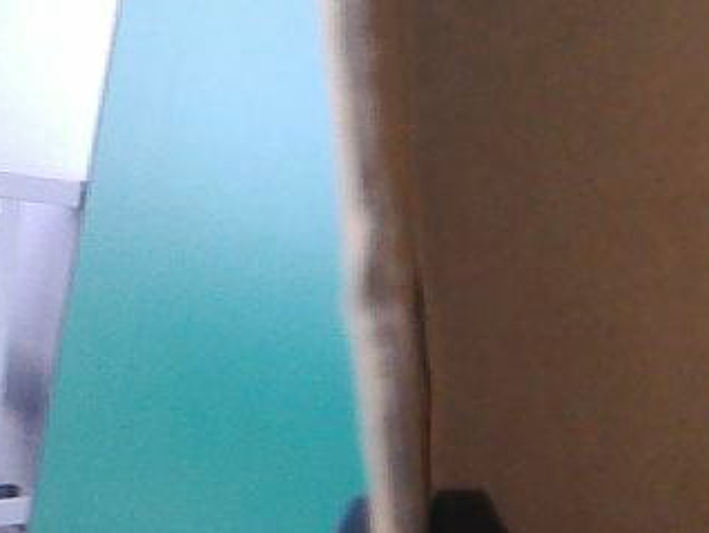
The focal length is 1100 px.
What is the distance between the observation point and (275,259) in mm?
450

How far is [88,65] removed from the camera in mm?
1995

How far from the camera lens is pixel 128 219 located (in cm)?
52.2

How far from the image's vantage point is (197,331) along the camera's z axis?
0.48 metres

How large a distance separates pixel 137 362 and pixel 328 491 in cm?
13.4

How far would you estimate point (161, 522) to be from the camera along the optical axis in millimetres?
489

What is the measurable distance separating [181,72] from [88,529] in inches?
8.58

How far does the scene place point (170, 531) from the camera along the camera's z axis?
48.3 centimetres

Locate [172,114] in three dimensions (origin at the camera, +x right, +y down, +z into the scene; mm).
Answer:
(-82, -69, 505)

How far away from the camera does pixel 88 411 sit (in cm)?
53.3

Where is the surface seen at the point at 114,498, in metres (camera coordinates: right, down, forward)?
(-0.110, 0.107, 0.513)

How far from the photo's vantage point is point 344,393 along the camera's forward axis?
0.41 metres

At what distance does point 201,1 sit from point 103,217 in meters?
0.12

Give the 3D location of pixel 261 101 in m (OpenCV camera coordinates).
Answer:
(-0.038, -0.069, 0.463)

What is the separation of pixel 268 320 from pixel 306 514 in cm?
7.9

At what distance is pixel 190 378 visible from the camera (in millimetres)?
482

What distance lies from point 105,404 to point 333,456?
0.495 ft
